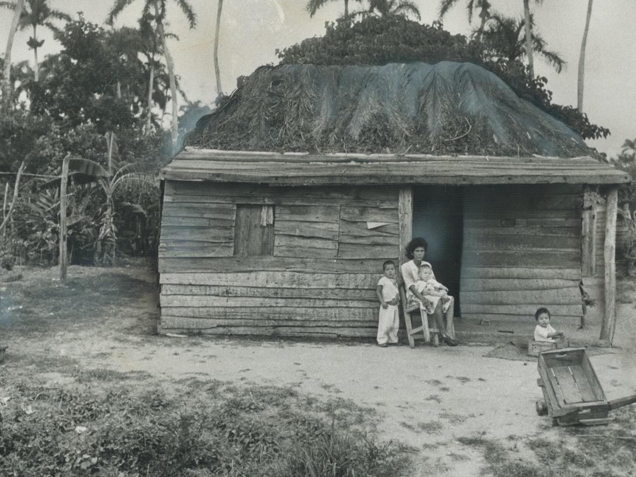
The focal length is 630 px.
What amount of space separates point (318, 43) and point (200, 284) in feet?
35.4

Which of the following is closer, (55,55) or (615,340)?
(615,340)

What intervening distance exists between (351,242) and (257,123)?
3.97m

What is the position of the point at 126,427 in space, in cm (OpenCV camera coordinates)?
(-137, 136, 461)

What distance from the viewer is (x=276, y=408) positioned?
221 inches

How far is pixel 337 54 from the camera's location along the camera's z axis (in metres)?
17.1

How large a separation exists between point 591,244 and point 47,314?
337 inches

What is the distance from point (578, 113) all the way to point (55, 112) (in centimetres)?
1926

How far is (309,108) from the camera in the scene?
12.3m

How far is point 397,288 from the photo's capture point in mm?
9017

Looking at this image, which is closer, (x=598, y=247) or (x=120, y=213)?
(x=598, y=247)

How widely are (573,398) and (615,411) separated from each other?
0.53 meters

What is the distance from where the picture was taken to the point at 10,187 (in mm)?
19224

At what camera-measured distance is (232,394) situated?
6.16 meters

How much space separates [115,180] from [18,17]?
58.9 feet

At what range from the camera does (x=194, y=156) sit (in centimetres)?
1040

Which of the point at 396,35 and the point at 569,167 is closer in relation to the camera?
the point at 569,167

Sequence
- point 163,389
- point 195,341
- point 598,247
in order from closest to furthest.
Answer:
point 163,389, point 195,341, point 598,247

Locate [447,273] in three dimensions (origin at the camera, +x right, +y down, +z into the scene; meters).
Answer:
(2.62, 0.71, 12.59)

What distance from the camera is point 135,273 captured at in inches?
572

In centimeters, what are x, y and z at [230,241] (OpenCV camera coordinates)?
(-130, 4, 946)

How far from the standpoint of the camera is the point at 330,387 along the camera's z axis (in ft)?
21.3

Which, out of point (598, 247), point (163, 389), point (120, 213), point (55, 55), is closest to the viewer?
point (163, 389)
